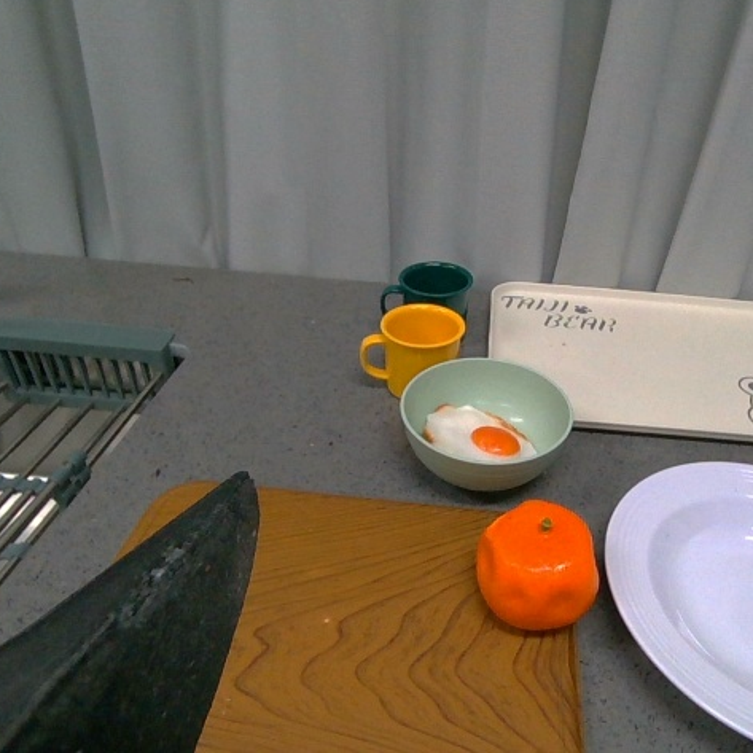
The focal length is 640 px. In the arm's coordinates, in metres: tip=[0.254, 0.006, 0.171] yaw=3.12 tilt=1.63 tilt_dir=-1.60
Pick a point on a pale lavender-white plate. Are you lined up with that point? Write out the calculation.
Pale lavender-white plate: at (667, 600)
Where the gripper would land if lowered vertically: below the image
Gap right in the image ≈ 0.131 m
Gap up in the image ≈ 0.216 m
Image right, in the arm's axes = (cos(yaw), sin(yaw)) = (cos(3.12), sin(3.12)) = (-1.000, 0.022)
Image up, in the arm's axes = (-sin(yaw), cos(yaw)) = (-0.022, -1.000)
Move = gap right · image right + gap up · image up = 0.131 · (-1.000, 0.022) + 0.216 · (-0.022, -1.000) = (-0.136, -0.213) m
Target = tip + move = (0.254, 0.006) + (-0.136, -0.213) = (0.118, -0.207) m
Distance to move = √((-0.136)² + (-0.213)²) = 0.253 m
Lined up (within 0.02 m)? 0.253 ≥ 0.02, so no
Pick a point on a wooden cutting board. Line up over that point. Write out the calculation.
Wooden cutting board: at (382, 628)
Where the gripper would land if lowered vertically: below the image
Gap right in the image ≈ -0.048 m
Gap up in the image ≈ 0.190 m
Image right, in the arm's axes = (cos(yaw), sin(yaw)) = (cos(3.12), sin(3.12)) = (-1.000, 0.022)
Image up, in the arm's axes = (-sin(yaw), cos(yaw)) = (-0.022, -1.000)
Move = gap right · image right + gap up · image up = -0.048 · (-1.000, 0.022) + 0.190 · (-0.022, -1.000) = (0.044, -0.191) m
Target = tip + move = (0.254, 0.006) + (0.044, -0.191) = (0.298, -0.185) m
Distance to move = √(0.044² + (-0.191)²) = 0.196 m
Lined up before the move (within 0.02 m)? 0.196 ≥ 0.02, so no
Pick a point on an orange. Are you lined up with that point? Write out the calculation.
Orange: at (538, 564)
Where the gripper would land if lowered vertically: below the image
Gap right in the image ≈ 0.041 m
Gap up in the image ≈ 0.190 m
Image right, in the arm's axes = (cos(yaw), sin(yaw)) = (cos(3.12), sin(3.12)) = (-1.000, 0.022)
Image up, in the arm's axes = (-sin(yaw), cos(yaw)) = (-0.022, -1.000)
Move = gap right · image right + gap up · image up = 0.041 · (-1.000, 0.022) + 0.190 · (-0.022, -1.000) = (-0.045, -0.189) m
Target = tip + move = (0.254, 0.006) + (-0.045, -0.189) = (0.209, -0.183) m
Distance to move = √((-0.045)² + (-0.189)²) = 0.194 m
Lined up (within 0.02 m)? 0.194 ≥ 0.02, so no
